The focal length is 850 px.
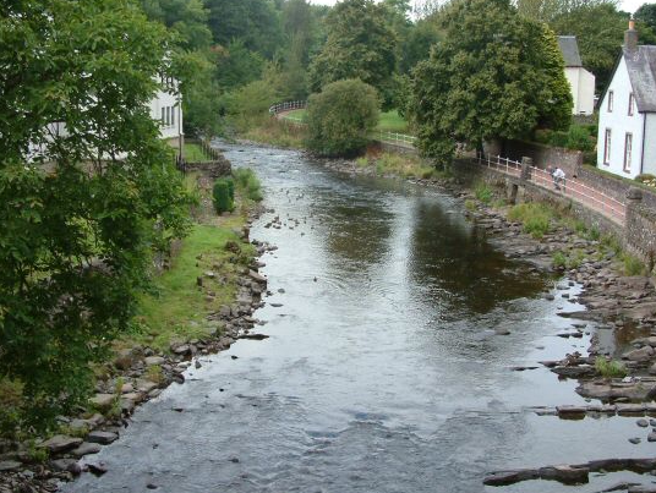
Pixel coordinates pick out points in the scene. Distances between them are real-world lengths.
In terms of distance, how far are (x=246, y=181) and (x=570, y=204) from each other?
66.8 feet

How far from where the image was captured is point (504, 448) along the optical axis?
18.7m

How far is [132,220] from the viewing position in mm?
13473

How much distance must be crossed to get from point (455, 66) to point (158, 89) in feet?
147

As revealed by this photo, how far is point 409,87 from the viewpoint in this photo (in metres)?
66.1

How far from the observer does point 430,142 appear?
59117 millimetres

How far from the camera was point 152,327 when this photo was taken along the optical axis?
2590cm

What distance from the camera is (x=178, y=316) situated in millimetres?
27149

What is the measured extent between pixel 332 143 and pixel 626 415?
2203 inches

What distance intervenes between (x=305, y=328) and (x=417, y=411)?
7.55 metres

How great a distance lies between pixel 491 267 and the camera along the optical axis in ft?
119

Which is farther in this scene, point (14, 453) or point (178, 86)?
point (14, 453)

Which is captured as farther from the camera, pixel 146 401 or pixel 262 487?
pixel 146 401

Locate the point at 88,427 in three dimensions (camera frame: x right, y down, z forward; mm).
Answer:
(-5406, 4092, 19168)

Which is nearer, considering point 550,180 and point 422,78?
point 550,180

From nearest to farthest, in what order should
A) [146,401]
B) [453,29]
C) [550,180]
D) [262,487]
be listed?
[262,487], [146,401], [550,180], [453,29]

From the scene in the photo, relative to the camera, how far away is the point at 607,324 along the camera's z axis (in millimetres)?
27918

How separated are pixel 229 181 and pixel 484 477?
32606mm

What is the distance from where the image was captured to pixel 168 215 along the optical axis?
45.8ft

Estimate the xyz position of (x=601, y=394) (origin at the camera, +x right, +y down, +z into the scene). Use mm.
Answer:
(7019, 3799, 21758)

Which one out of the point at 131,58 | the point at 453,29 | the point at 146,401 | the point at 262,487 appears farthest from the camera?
the point at 453,29

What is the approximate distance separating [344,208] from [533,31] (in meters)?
18.4

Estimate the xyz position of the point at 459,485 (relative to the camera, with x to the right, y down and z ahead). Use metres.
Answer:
(2.64, 4.79, 17.03)
